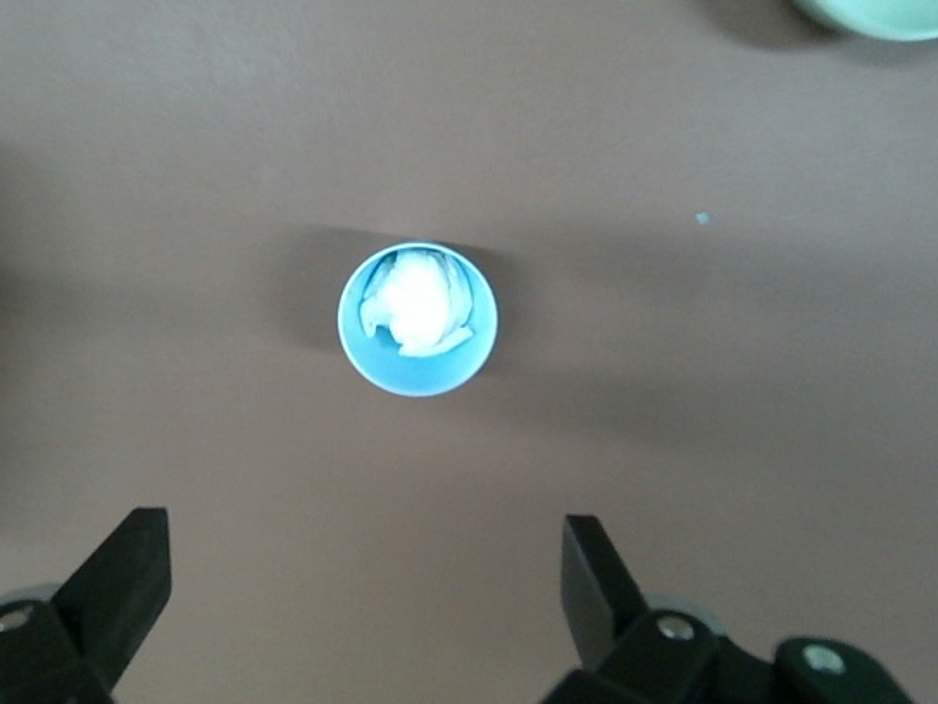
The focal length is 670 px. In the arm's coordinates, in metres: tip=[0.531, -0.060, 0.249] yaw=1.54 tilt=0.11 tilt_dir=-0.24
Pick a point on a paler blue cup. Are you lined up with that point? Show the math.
Paler blue cup: at (397, 375)
Going straight down, the gripper lands at: (398, 339)
Offset right in the picture ~ -0.001 m
Offset up in the picture ~ -0.013 m
Picture right, in the arm's axes = (cos(yaw), sin(yaw)) = (cos(1.54), sin(1.54)) = (0.031, 1.000)
Picture up, in the arm's axes = (-sin(yaw), cos(yaw)) = (-1.000, 0.031)
Move = offset right * picture right + offset up * picture up = -0.001 * (0.031, 1.000) + (-0.013) * (-1.000, 0.031) = (0.013, -0.001) m
Target = tip + move = (0.531, -0.060) + (0.013, -0.001) = (0.544, -0.061) m
Length of the move = sqrt(0.013**2 + (-0.001)**2) = 0.013 m
Lined up (within 0.02 m)? 0.013 < 0.02, so yes
